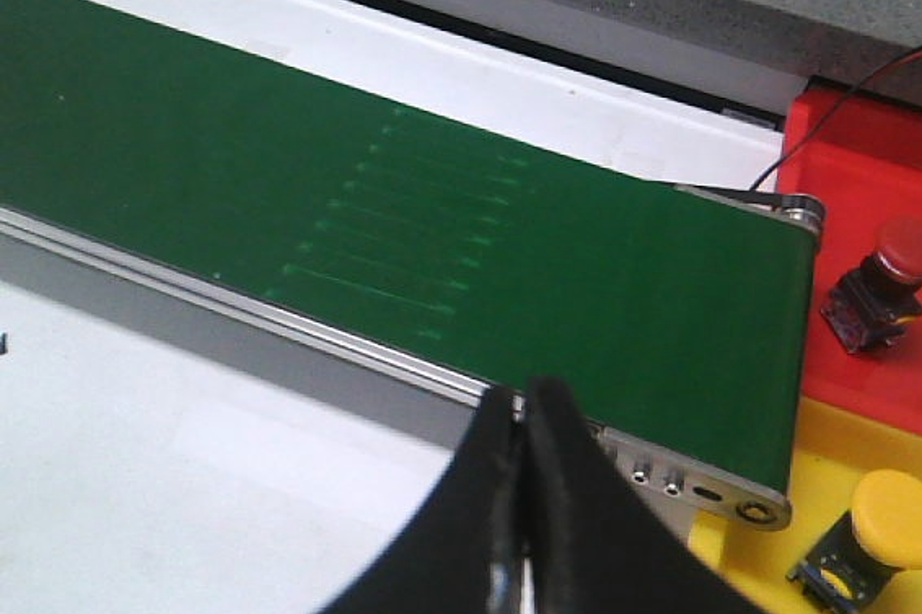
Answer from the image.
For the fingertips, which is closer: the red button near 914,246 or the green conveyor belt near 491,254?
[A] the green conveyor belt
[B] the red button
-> [A]
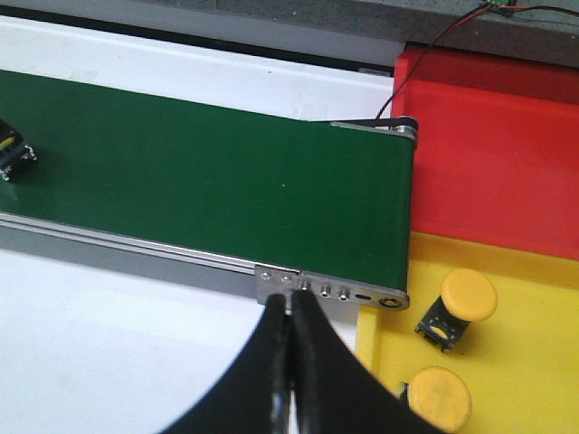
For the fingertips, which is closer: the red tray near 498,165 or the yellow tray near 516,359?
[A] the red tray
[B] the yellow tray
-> [B]
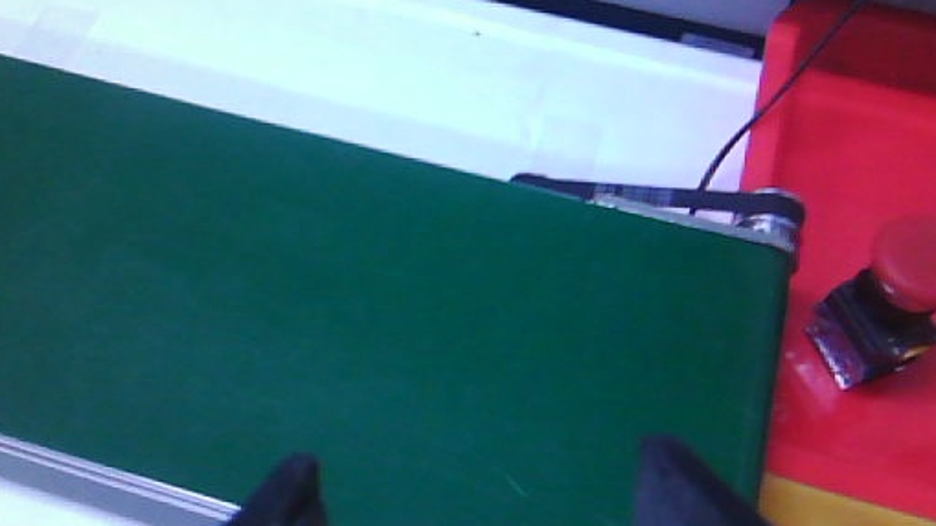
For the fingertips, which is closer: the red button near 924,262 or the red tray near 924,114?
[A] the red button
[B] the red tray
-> [A]
